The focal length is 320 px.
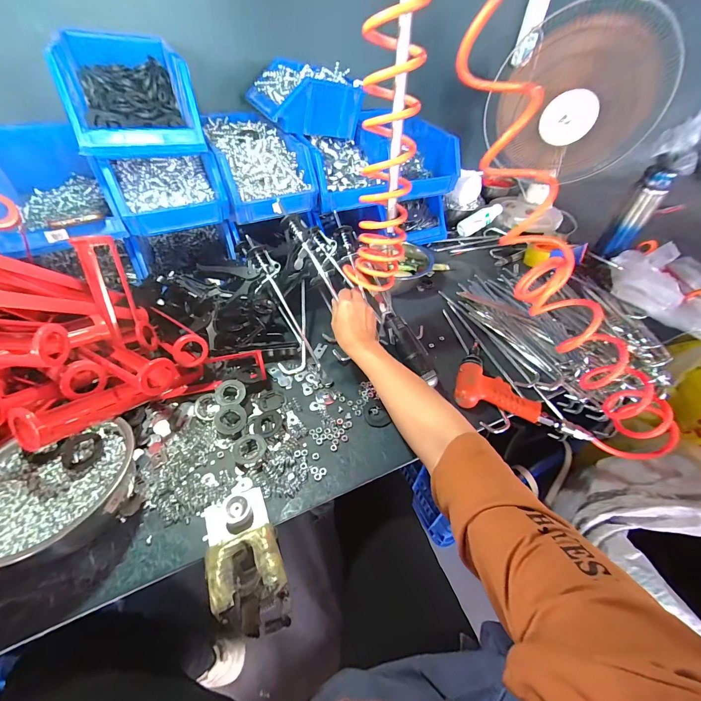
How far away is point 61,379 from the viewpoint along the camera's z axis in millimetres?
431

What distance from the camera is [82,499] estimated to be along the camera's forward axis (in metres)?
0.39

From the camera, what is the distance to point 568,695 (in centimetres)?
17.0

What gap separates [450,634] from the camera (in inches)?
18.82

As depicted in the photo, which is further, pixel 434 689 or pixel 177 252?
pixel 177 252

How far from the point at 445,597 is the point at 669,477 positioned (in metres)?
0.43

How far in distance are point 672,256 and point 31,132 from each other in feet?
5.55

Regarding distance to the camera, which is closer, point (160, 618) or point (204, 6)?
point (160, 618)

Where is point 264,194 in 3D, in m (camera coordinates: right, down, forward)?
(-0.189, -0.342, 0.704)

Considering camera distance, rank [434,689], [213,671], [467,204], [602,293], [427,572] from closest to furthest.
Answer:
1. [434,689]
2. [427,572]
3. [213,671]
4. [602,293]
5. [467,204]

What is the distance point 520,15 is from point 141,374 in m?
1.59

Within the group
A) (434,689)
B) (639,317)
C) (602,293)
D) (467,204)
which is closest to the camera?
(434,689)

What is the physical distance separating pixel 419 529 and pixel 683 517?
37.6 centimetres

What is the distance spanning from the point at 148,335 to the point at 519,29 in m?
1.52

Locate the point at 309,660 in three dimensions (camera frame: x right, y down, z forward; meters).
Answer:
(-0.096, 0.727, 0.753)

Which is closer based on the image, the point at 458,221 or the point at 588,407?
the point at 588,407

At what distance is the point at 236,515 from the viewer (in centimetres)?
41.3

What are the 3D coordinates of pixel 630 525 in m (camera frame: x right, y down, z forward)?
(0.437, 0.273, 0.501)

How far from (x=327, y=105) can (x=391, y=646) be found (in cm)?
106.4

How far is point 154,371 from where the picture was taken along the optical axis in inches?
17.78

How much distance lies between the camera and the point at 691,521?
45.0 centimetres

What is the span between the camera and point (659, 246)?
1055 millimetres

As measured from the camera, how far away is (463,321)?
0.75 meters
